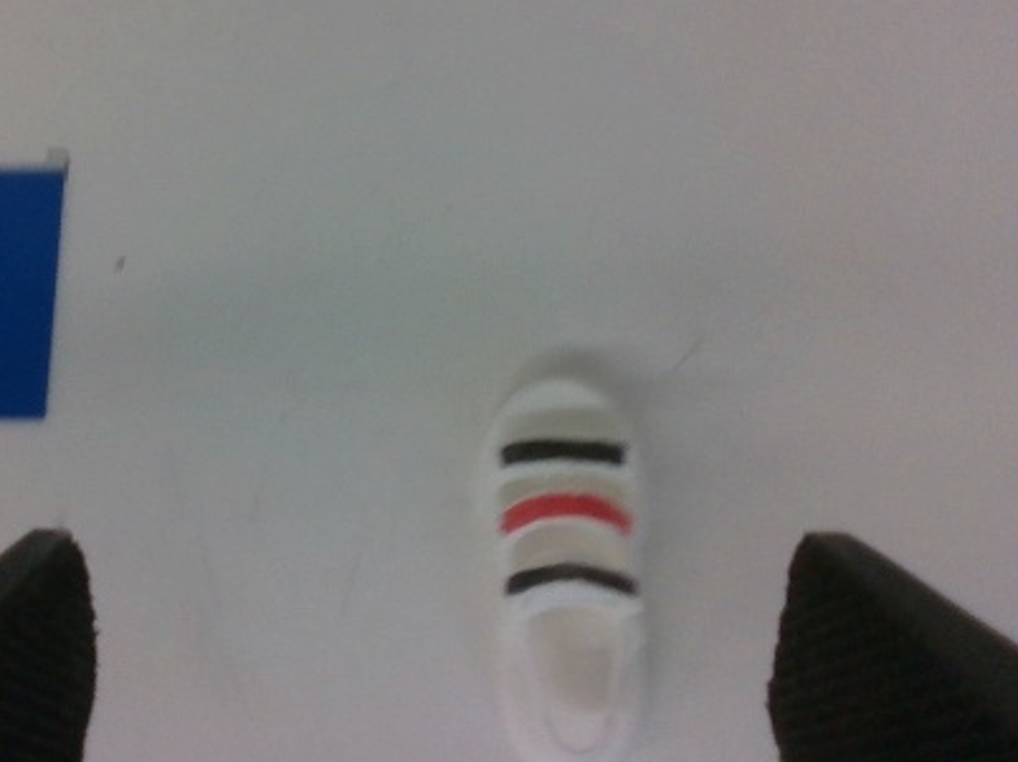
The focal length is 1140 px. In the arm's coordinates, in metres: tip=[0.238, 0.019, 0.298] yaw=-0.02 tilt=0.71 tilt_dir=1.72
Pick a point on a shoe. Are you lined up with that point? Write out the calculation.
Shoe: at (568, 553)
Going straight down, the gripper lands at: (514, 694)
Offset right in the image ≈ 0.020 m
Offset up in the image ≈ 0.043 m
Image right, in the arm's axes = (cos(yaw), sin(yaw)) = (cos(-0.02), sin(-0.02)) = (1.000, -0.020)
Image up, in the arm's axes = (-sin(yaw), cos(yaw)) = (0.020, 1.000)
Move = offset right * image right + offset up * image up = 0.020 * (1.000, -0.020) + 0.043 * (0.020, 1.000) = (0.021, 0.043) m
New position = tip + move = (0.238, 0.019) + (0.021, 0.043) = (0.259, 0.062) m
Distance to move = sqrt(0.021^2 + 0.043^2) = 0.048 m
Lined up (within 0.02 m)? 0.048 >= 0.02, so no
